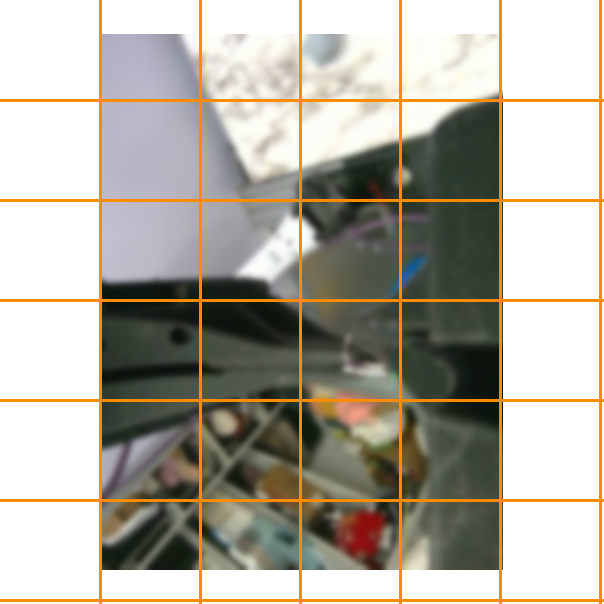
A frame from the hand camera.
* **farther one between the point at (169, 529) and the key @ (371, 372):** The point at (169, 529)
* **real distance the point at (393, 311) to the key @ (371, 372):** 0.2 ft
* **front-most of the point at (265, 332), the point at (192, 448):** The point at (265, 332)
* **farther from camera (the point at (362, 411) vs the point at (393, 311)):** The point at (362, 411)
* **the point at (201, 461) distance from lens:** 7.8 ft
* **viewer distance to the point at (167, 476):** 7.3 ft
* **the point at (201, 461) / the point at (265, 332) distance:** 8.1 ft
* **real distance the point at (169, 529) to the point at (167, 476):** 1.3 ft
